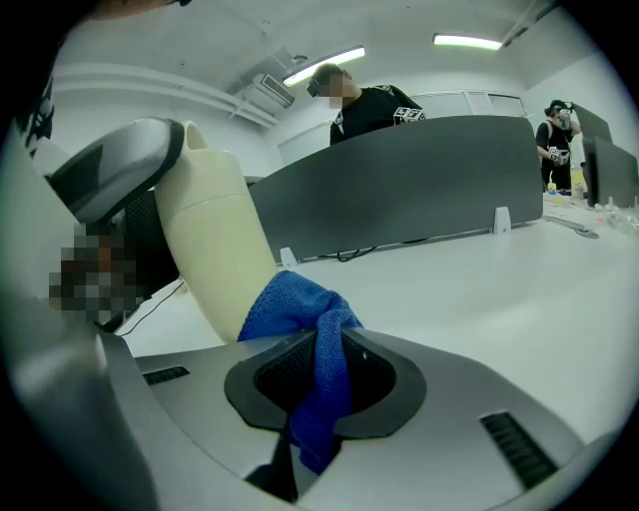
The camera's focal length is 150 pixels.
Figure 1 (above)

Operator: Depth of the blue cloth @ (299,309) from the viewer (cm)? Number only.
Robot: 10.6
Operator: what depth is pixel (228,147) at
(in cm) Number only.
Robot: 170.1
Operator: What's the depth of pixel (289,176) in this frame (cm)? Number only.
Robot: 33.9
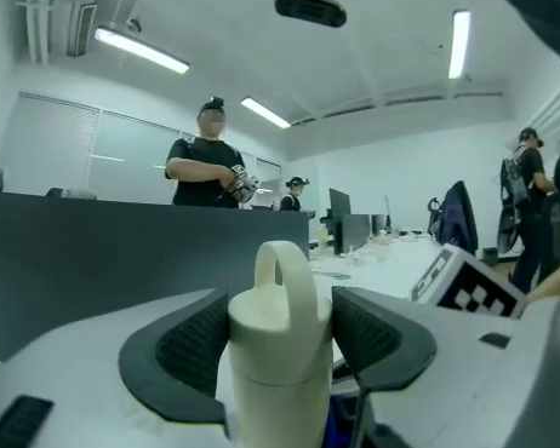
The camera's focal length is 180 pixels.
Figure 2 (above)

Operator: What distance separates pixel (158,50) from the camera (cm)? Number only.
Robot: 117.7
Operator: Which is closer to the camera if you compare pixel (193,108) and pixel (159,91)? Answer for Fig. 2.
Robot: pixel (159,91)
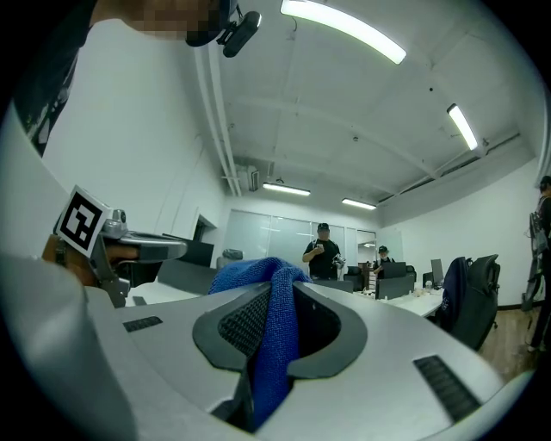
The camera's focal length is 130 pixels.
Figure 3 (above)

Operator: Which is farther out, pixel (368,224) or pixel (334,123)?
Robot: pixel (368,224)
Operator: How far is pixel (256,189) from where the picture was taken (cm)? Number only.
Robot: 356.6
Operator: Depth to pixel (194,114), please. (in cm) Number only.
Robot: 131.2
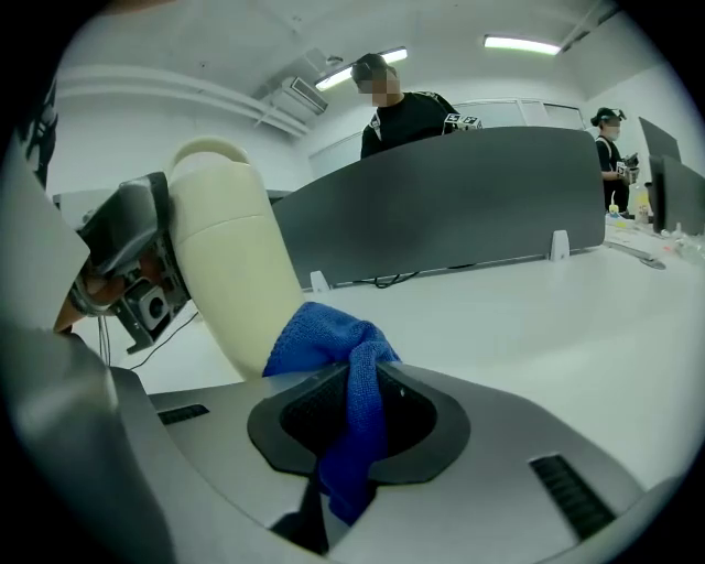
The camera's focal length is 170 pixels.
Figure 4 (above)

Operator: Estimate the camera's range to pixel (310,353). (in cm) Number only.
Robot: 9.9
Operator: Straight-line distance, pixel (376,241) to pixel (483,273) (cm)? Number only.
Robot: 22.4
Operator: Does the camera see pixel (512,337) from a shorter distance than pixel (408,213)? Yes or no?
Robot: Yes
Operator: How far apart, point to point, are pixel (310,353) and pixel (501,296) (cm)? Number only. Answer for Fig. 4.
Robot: 26.1
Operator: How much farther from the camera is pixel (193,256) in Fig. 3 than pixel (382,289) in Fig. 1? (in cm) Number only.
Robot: 83.2
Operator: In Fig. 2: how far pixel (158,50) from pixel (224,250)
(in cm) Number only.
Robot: 233.3
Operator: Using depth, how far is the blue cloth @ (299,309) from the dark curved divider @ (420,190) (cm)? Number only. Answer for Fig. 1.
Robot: 31.5
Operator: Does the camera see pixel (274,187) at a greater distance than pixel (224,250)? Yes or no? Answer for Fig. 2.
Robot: Yes
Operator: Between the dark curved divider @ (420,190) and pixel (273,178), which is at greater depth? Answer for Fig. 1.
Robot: pixel (273,178)
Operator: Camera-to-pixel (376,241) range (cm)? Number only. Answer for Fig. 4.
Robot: 34.9
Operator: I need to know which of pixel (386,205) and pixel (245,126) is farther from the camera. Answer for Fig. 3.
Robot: pixel (386,205)
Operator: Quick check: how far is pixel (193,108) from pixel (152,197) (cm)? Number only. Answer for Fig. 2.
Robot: 155.5
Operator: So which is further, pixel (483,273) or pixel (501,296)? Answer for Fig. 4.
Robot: pixel (483,273)
